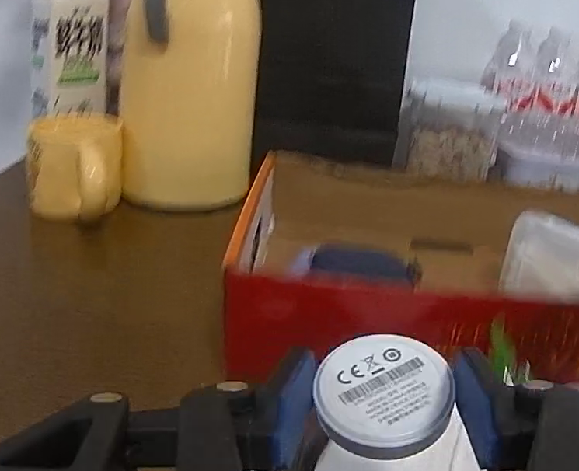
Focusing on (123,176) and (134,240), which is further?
(123,176)

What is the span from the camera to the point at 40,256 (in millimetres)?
439

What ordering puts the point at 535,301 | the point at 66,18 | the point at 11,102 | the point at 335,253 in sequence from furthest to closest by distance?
the point at 11,102, the point at 66,18, the point at 335,253, the point at 535,301

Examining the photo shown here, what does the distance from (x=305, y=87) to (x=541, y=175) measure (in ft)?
1.002

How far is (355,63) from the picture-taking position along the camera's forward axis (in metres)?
0.639

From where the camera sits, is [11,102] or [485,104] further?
[11,102]

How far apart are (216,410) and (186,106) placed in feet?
1.507

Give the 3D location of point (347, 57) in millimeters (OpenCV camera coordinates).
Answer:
(63, -202, 638)

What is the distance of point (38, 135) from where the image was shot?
1.613ft

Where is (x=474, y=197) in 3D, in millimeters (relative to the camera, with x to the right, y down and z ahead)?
(163, -34, 494)

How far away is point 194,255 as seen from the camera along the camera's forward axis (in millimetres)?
466

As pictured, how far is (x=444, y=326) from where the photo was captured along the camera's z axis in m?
0.290

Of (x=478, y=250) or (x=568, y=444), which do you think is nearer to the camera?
(x=568, y=444)

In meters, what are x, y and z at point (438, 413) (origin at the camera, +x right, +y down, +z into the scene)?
(0.033, 0.042, 0.127)

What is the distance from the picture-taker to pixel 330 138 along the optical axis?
67.3cm

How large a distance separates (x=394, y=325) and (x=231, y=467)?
22.3cm

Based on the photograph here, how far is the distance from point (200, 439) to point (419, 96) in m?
0.602

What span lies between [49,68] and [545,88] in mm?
620

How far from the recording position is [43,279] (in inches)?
16.06

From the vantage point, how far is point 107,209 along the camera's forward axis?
1.744ft

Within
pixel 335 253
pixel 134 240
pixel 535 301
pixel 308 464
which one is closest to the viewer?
pixel 308 464

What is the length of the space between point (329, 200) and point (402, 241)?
0.249 feet

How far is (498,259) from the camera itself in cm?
50.0
